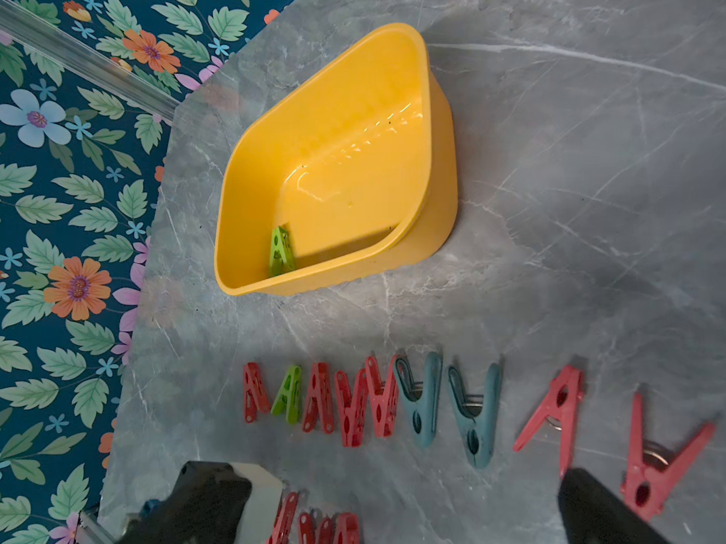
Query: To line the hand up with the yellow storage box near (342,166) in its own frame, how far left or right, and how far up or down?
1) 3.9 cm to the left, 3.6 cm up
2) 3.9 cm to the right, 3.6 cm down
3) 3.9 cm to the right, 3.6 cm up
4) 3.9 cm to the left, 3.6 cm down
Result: 1)
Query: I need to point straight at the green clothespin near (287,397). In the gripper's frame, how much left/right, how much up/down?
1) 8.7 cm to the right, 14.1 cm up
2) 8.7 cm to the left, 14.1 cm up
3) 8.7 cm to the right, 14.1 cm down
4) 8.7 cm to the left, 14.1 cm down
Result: 4)
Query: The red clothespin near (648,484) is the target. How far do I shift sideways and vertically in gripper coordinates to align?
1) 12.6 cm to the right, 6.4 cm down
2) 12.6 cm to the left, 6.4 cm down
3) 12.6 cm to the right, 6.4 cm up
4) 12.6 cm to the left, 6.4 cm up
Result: 1)
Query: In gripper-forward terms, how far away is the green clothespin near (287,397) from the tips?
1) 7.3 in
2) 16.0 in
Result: 1)
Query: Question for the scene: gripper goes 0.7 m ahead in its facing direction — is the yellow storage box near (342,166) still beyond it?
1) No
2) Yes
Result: 1)
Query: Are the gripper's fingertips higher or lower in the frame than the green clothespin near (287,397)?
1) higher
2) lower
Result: 2)
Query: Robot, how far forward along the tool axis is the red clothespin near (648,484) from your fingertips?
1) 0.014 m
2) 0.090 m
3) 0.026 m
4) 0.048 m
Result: 4)
